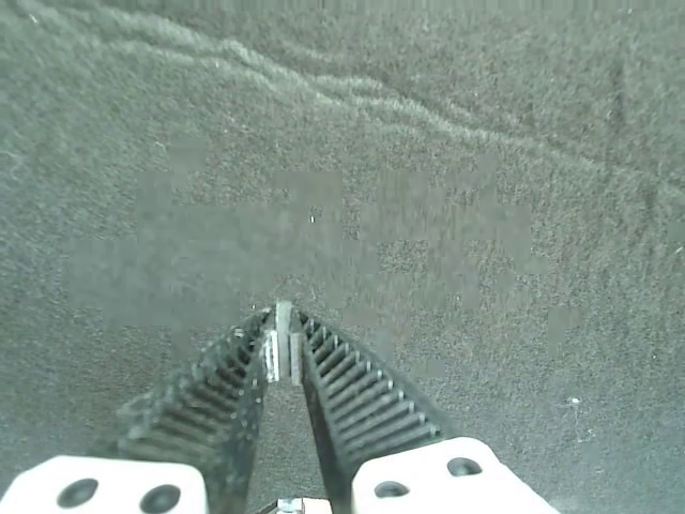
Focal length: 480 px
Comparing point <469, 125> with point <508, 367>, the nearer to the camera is point <469, 125>.
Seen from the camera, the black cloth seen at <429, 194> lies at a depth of 0.206m.
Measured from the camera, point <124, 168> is 0.187m away.
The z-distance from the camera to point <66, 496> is 0.072m.
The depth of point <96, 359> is 0.213m.
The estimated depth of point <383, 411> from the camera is 0.093m.
